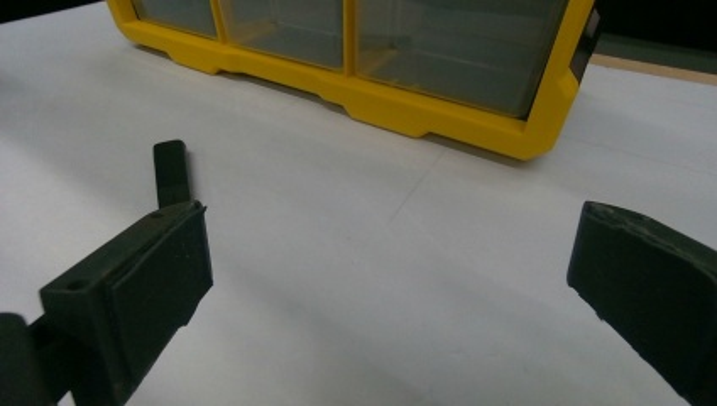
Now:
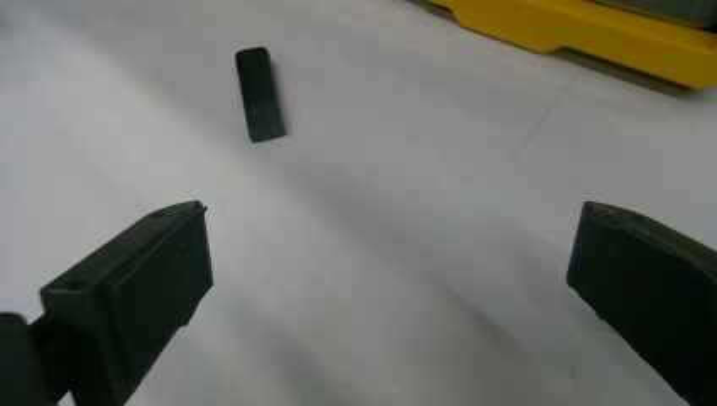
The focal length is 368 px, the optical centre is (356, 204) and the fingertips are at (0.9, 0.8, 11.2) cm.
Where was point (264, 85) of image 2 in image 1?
[177, 170]
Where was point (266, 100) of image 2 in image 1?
[177, 183]
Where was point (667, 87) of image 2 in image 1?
[507, 160]
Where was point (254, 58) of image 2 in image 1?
[170, 149]
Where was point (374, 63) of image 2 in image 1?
[279, 150]
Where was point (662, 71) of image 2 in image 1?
[498, 148]
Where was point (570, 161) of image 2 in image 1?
[436, 221]
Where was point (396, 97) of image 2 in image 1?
[296, 176]
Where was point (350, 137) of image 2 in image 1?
[254, 212]
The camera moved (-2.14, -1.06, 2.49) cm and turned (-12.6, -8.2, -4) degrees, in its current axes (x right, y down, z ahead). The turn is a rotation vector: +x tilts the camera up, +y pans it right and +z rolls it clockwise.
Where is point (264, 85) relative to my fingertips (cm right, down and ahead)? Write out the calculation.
Match in image 1: (177, 170)
Lens distortion: small
With the camera's turn undone = (177, 170) rotated by (12.6, 8.2, 4) degrees = (237, 79)
Shift in x = 237 - 264 = -27 px
Pixels from centre = 237 - 356 = -119 px
Depth = (focal length × move right - pixels from centre × move ahead) / shift = (368 × (-2.14) - (-119) × 2.49) / (-27) = (-787.52 - (-296.31)) / (-27) = -491.21 / (-27) = 18.2 cm
Right of the camera = (x - centre x) × depth / focal length = (264 - 356) × 18.2 / 368 = -4.5 cm
Down from the camera = (y - centre y) × depth / focal length = (85 - 204) × 18.2 / 368 = -5.9 cm
Offset = (right, down, depth) - fingertips = (-4.5, -5.9, 18.2) - (0.9, 0.8, 11.2) = (-5.4, -6.7, 7.0) cm
Between the fingers? no
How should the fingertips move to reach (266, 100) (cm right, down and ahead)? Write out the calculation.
Match in image 1: (177, 183)
Lens distortion: small
With the camera's turn undone = (177, 183) rotated by (12.6, 8.2, 4) degrees = (237, 92)
Shift in x = 237 - 266 = -29 px
Pixels from centre = 237 - 356 = -119 px
Depth = (focal length × move right - pixels from centre × move ahead) / shift = (368 × (-2.14) - (-119) × 2.49) / (-29) = (-787.52 - (-296.31)) / (-29) = -491.21 / (-29) = 16.9 cm
Right of the camera = (x - centre x) × depth / focal length = (266 - 356) × 16.9 / 368 = -4.1 cm
Down from the camera = (y - centre y) × depth / focal length = (100 - 204) × 16.9 / 368 = -4.8 cm
Offset = (right, down, depth) - fingertips = (-4.1, -4.8, 16.9) - (0.9, 0.8, 11.2) = (-5.0, -5.6, 5.7) cm
Between the fingers? no
